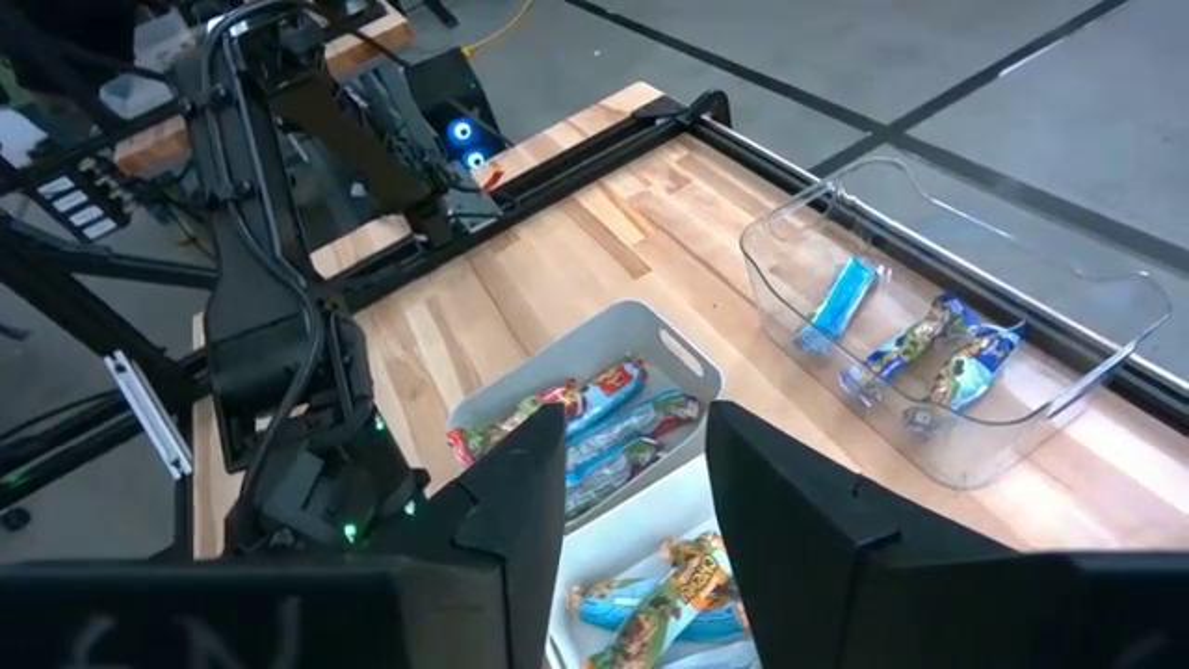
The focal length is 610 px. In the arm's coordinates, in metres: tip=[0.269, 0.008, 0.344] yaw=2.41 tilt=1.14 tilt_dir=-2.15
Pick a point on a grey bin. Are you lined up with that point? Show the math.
Grey bin: at (625, 333)
Spot straight below the gripper: below the picture
Gap right in the picture ~ -0.080 m
Gap up in the picture ~ 0.307 m
Picture right, in the arm's axes = (cos(yaw), sin(yaw)) = (cos(2.41), sin(2.41)) = (-0.744, 0.668)
Picture up, in the arm's axes = (-sin(yaw), cos(yaw)) = (-0.668, -0.744)
Move = gap right * picture right + gap up * picture up = -0.080 * (-0.744, 0.668) + 0.307 * (-0.668, -0.744) = (-0.146, -0.282) m
Target = tip + move = (0.269, 0.008) + (-0.146, -0.282) = (0.123, -0.274) m
Distance to move = sqrt((-0.146)**2 + (-0.282)**2) = 0.318 m
Lined up (within 0.02 m)? 0.318 >= 0.02, so no
